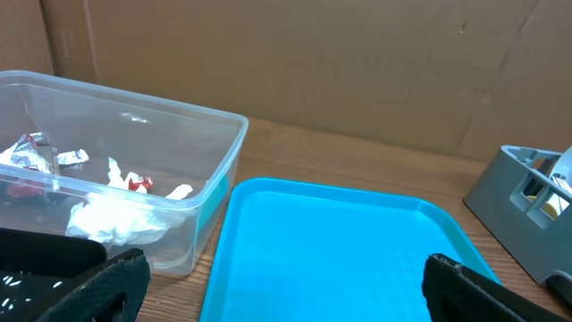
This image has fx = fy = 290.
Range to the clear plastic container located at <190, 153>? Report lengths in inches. That's 15.6 inches.
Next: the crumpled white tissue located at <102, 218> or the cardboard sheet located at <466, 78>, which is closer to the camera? Pretty sure it's the crumpled white tissue.
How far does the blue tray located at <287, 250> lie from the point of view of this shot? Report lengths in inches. The depth is 12.4 inches.
